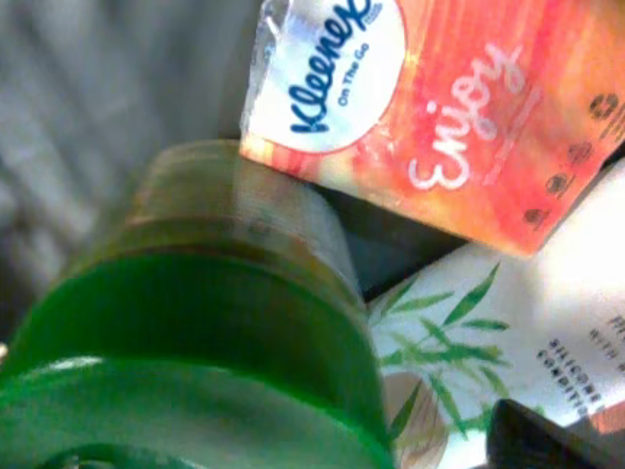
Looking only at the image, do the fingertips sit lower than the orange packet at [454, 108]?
Yes.
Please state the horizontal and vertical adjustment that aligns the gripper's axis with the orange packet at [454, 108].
Move 1.5 inches right and 2.3 inches up.
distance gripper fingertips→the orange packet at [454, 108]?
I estimate 3.0 inches.
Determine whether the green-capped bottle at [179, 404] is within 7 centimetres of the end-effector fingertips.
yes
